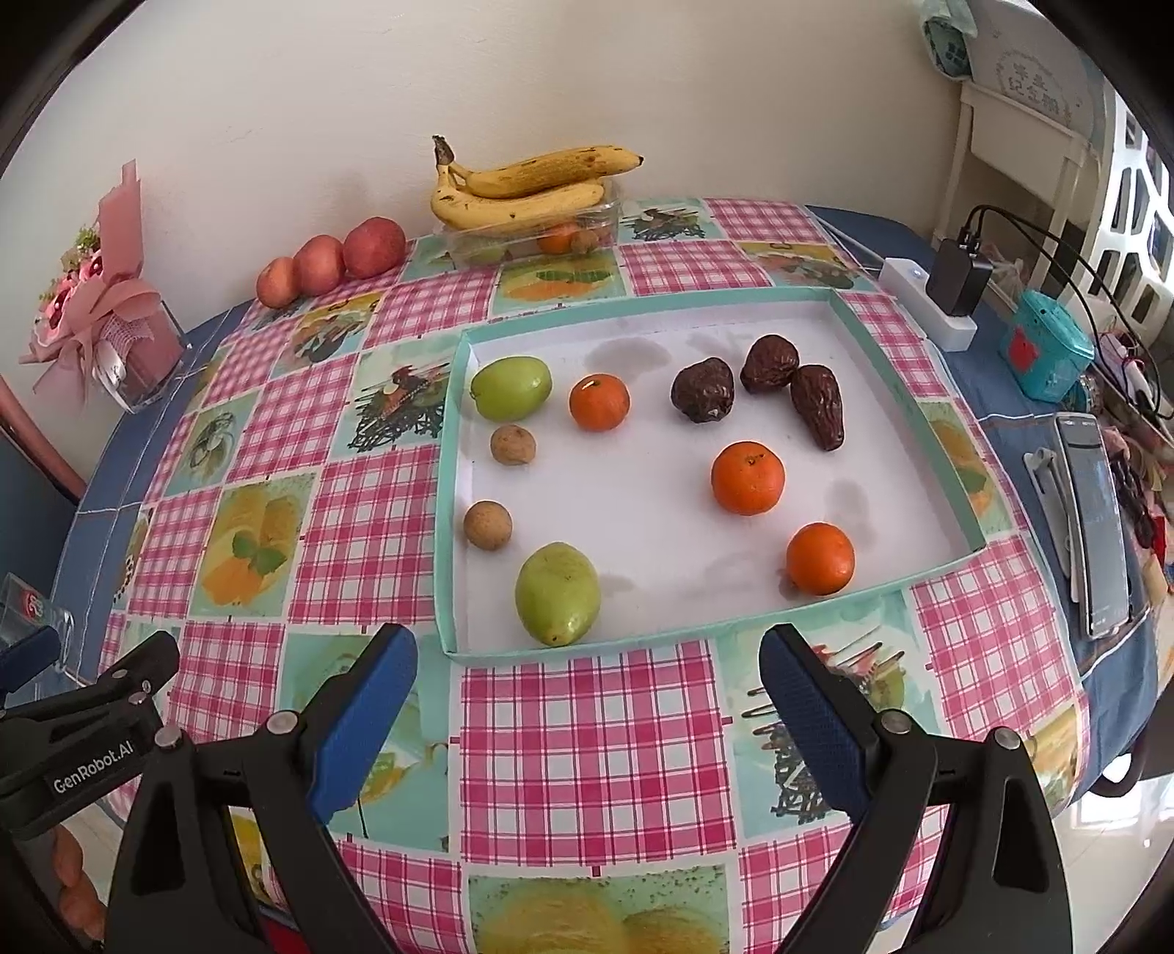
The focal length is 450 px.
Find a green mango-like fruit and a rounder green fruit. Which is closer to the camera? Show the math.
Green mango-like fruit: at (558, 593), depth ≈ 18.2 cm
Rounder green fruit: at (511, 387), depth ≈ 25.8 cm
Depths: 18.2 < 25.8
Answer: green mango-like fruit
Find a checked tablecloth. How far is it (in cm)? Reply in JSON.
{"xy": [588, 734], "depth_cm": 18.4}
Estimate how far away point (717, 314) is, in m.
0.306
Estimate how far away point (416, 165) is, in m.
0.407
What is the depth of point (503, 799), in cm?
17.0
